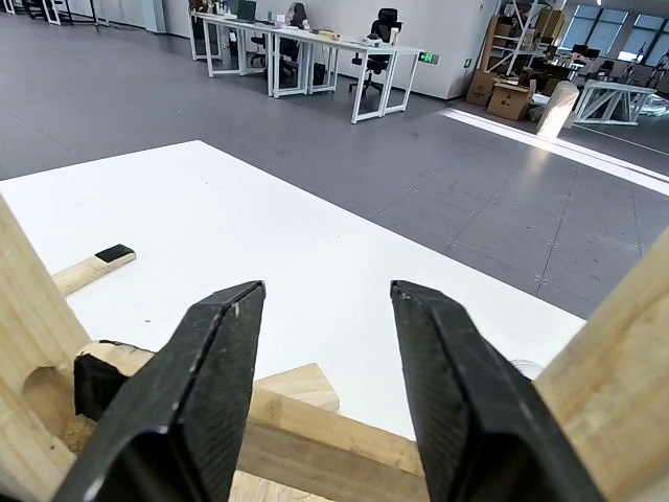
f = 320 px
spatial distance pixel [250, 211] to pixel [371, 235] (cm): 17.7
farther one between pixel [367, 275] and pixel [137, 300]: pixel [367, 275]
pixel [250, 211] depth value (cm): 45.8
pixel [295, 350] distance from pixel [367, 275] (cm): 13.7
deeper object, pixel [239, 312] vs pixel [430, 266]: pixel [430, 266]
greater camera distance (pixel [295, 350], pixel [371, 235]): pixel [371, 235]
